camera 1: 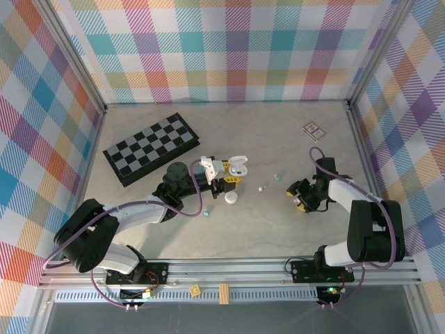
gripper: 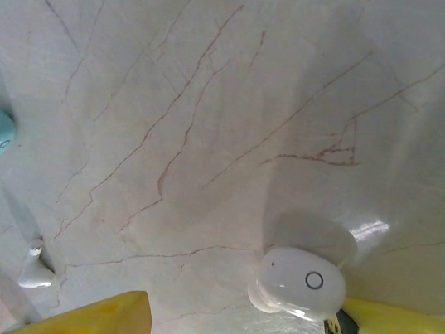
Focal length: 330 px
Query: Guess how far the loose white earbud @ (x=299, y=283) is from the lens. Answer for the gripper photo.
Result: 78mm
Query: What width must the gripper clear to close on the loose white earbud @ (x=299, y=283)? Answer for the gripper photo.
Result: 15mm
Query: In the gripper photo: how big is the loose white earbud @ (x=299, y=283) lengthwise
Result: 23mm
